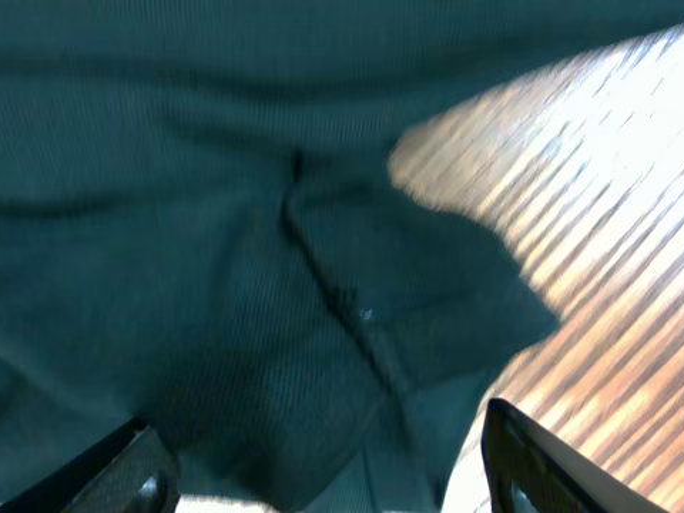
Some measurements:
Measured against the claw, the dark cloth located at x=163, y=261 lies left.
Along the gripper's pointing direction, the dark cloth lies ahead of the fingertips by 2.6 cm.
